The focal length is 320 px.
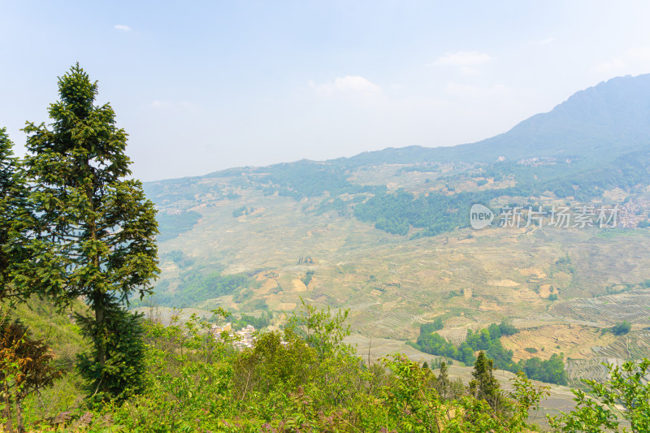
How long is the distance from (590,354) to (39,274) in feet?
292

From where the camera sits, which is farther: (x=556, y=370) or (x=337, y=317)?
(x=556, y=370)

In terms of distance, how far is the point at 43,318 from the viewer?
26.1 metres

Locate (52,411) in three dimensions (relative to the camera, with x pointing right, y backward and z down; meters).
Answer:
(-9.33, -11.05, 6.67)

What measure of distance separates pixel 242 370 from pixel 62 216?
25.6ft

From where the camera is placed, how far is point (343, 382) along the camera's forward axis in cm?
895

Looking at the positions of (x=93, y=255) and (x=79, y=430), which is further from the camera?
(x=93, y=255)

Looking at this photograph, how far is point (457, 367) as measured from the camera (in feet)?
227

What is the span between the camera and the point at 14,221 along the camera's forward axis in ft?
26.2

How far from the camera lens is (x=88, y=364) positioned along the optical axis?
31.3ft

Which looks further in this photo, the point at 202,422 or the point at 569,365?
the point at 569,365

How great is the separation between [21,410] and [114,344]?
2230mm

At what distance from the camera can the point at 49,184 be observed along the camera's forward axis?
8305mm

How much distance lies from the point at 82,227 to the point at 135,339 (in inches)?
144

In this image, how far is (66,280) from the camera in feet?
26.3

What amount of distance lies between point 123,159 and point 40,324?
21712mm

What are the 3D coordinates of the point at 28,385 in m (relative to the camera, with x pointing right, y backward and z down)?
(-7.88, -8.59, 4.50)

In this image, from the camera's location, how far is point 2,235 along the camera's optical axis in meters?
8.48

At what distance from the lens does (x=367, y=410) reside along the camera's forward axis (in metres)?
6.16

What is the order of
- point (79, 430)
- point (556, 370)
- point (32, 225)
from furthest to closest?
point (556, 370)
point (32, 225)
point (79, 430)

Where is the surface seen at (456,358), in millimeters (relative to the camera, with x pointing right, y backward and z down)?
(30162, -74250, 32683)

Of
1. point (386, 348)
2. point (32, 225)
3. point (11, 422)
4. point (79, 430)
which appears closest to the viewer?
point (79, 430)

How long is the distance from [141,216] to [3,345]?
160 inches
